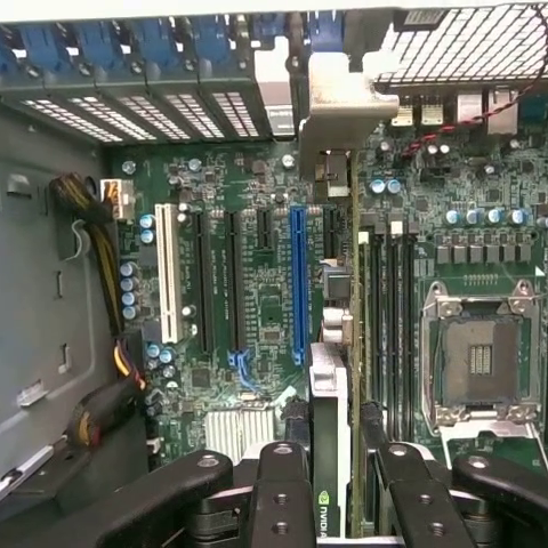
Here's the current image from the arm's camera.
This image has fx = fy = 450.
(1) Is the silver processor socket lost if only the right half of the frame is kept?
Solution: No
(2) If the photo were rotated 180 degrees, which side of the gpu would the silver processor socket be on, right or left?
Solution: Left
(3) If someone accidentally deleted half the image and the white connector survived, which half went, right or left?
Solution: Right
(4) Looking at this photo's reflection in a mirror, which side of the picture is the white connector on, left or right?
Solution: Right
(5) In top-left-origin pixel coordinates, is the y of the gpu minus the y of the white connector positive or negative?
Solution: Positive
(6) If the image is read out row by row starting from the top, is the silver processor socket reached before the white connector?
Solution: No
